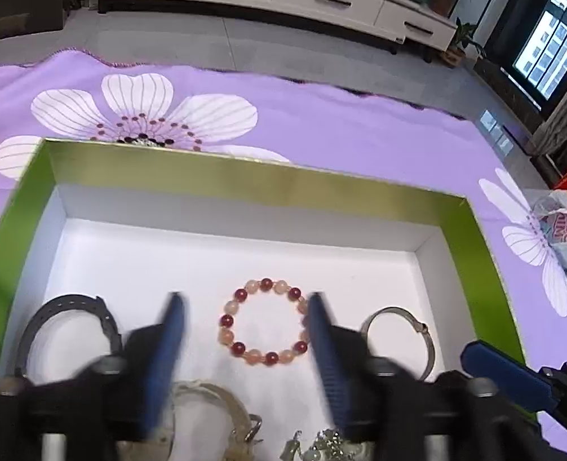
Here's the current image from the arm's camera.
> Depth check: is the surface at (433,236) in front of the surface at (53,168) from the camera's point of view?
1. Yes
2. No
2.
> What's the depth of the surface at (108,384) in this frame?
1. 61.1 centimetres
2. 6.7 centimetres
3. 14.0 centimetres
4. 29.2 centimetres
2.
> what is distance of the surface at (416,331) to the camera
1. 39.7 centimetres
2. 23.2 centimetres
2.
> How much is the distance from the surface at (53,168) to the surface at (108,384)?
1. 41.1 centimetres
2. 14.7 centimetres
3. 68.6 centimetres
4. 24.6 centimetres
2.
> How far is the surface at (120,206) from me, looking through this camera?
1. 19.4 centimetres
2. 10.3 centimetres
1.
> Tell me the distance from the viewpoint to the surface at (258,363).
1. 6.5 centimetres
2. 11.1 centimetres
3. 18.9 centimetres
3.
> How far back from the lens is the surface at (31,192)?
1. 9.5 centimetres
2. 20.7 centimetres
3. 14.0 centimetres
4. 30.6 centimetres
3.
